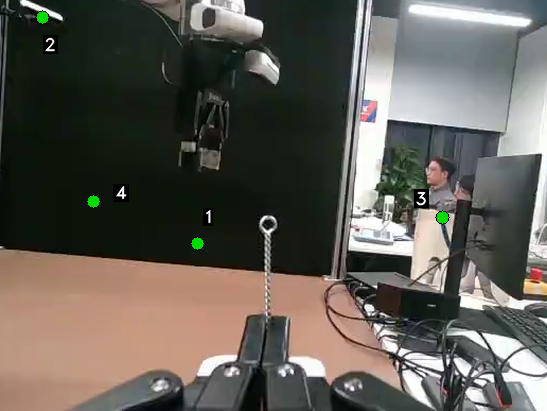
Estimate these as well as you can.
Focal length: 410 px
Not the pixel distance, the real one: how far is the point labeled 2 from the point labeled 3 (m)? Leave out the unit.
1.48
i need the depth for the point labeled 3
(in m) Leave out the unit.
1.46
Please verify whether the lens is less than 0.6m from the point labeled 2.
no
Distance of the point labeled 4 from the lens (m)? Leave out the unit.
1.37
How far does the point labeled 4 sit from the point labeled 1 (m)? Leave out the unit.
0.37
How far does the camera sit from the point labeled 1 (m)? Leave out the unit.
1.38
